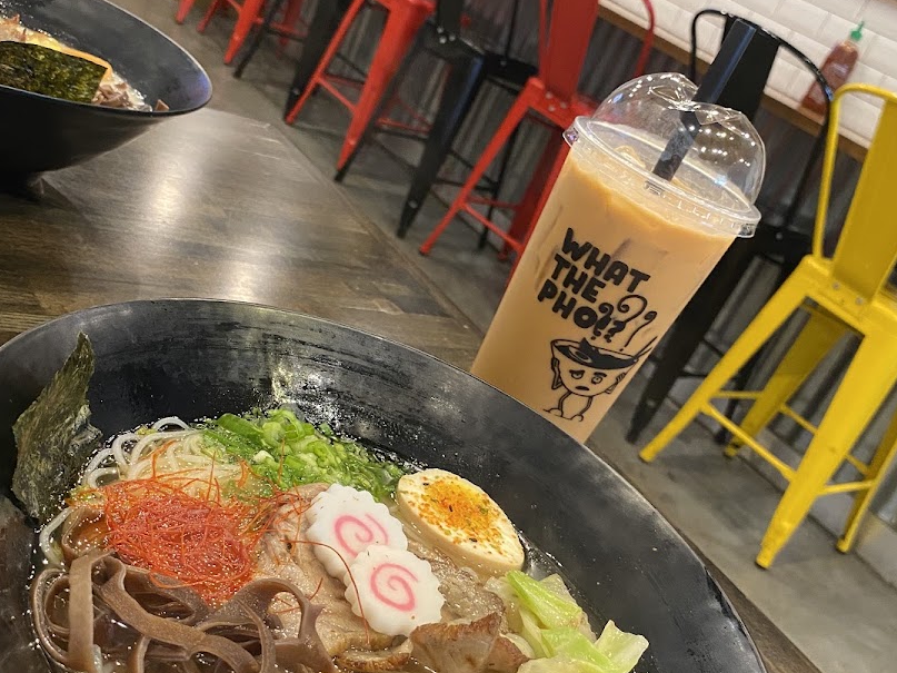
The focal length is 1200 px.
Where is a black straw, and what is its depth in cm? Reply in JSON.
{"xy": [706, 96], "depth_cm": 51.0}
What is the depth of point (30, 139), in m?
0.411
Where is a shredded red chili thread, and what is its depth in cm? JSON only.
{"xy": [191, 530], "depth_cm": 33.9}
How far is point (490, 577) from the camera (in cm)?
37.7
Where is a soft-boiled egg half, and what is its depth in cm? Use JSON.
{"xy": [459, 520], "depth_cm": 37.6}
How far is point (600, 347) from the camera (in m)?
0.450
